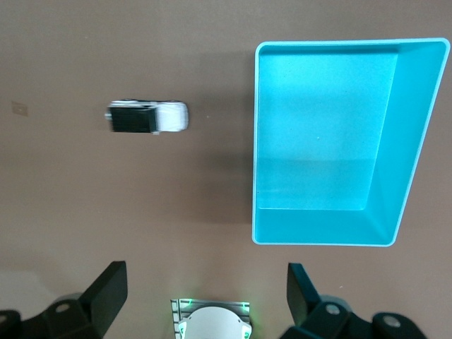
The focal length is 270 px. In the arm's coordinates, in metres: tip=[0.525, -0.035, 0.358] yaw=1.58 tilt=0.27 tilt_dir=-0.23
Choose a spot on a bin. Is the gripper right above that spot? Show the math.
Bin: pixel (256, 141)
Where the gripper would land: (232, 129)
Gap right in the picture ≈ 0.038 m
Gap up in the picture ≈ 0.003 m
Picture right, in the arm's axes = (cos(yaw), sin(yaw)) = (cos(1.58), sin(1.58)) = (-0.009, 1.000)
Picture up, in the arm's axes = (-sin(yaw), cos(yaw)) = (-1.000, -0.009)
Move = gap right × picture right + gap up × picture up = 0.038 × (-0.009, 1.000) + 0.003 × (-1.000, -0.009) = (-0.003, 0.038) m
Goal = tip + move = (0.525, -0.035) + (-0.003, 0.038) = (0.522, 0.003) m
Length of the move = √((-0.003)² + 0.038²) = 0.038 m
Lined up (within 0.02 m)? 0.038 ≥ 0.02, so no
